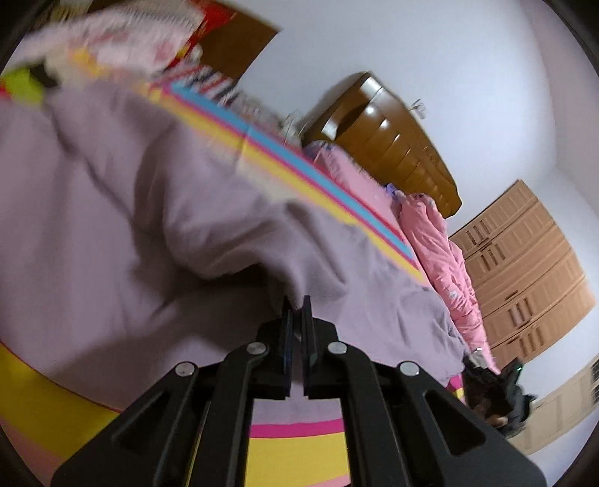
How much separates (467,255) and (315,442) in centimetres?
286.5

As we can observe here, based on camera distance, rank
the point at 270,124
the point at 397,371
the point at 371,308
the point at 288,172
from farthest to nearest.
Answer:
the point at 270,124 > the point at 288,172 > the point at 371,308 > the point at 397,371

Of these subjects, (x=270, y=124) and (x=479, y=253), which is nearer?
(x=270, y=124)

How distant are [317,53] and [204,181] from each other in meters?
1.453

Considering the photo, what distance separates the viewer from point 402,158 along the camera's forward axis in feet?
4.982

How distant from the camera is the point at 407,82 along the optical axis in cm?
118.5

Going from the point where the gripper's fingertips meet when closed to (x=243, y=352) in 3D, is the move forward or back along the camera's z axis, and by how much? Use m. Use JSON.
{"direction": "back", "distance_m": 0.054}

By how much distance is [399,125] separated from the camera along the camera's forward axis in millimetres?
1360

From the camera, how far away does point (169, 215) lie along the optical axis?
0.450 ft

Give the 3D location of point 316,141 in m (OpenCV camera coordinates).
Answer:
(0.123, -0.659, 1.346)

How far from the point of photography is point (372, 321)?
11.06 inches

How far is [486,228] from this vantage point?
2065 millimetres

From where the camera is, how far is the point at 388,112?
1290 millimetres

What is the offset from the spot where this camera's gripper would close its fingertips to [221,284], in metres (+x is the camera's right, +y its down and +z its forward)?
(-0.052, -0.009, 0.021)

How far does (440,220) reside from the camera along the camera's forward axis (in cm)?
122.4

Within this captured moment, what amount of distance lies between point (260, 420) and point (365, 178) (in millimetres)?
1407

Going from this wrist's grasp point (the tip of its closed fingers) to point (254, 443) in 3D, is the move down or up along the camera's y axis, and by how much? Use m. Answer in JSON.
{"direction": "down", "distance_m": 0.102}

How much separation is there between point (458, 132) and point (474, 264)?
149.5 cm

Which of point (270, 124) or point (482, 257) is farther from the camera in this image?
point (482, 257)

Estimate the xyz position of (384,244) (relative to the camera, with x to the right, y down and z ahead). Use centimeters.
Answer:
(21.8, -0.5, 55.1)

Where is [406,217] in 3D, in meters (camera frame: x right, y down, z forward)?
(0.658, -0.178, 1.283)

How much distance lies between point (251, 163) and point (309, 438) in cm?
35.2

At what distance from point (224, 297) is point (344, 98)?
1506mm

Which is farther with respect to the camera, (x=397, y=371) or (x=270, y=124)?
(x=270, y=124)

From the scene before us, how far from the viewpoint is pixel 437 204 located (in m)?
1.879

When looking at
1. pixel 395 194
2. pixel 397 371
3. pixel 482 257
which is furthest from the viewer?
pixel 482 257

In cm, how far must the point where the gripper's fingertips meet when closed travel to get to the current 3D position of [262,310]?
3.3
